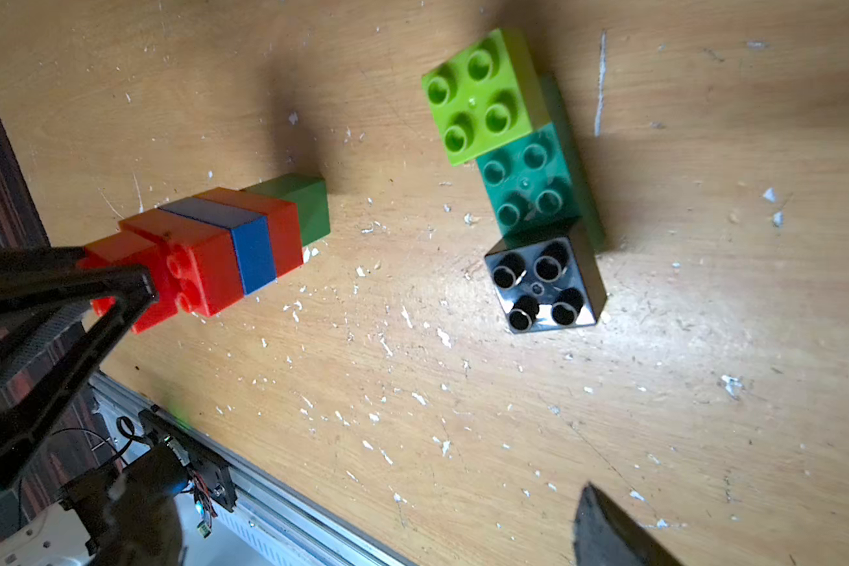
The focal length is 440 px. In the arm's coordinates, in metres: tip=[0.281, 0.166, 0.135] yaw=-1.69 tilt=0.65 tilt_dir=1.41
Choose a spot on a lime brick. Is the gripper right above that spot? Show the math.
Lime brick: at (487, 104)
Where the gripper would land: (517, 328)
Offset right in the picture ≈ -0.021 m
Offset up in the picture ≈ 0.071 m
Picture right, in the arm's axes = (cos(yaw), sin(yaw)) = (cos(-1.69), sin(-1.69)) = (-0.119, -0.993)
Picture up, in the arm's axes = (-sin(yaw), cos(yaw)) = (0.993, -0.119)
Move = offset right · picture right + offset up · picture up = -0.021 · (-0.119, -0.993) + 0.071 · (0.993, -0.119) = (0.073, 0.012) m
New position = tip + move = (0.281, 0.166) + (0.073, 0.012) = (0.354, 0.178) m
Length of the move = √(0.073² + 0.012²) = 0.074 m
Lined up (within 0.02 m)? 0.074 ≥ 0.02, so no
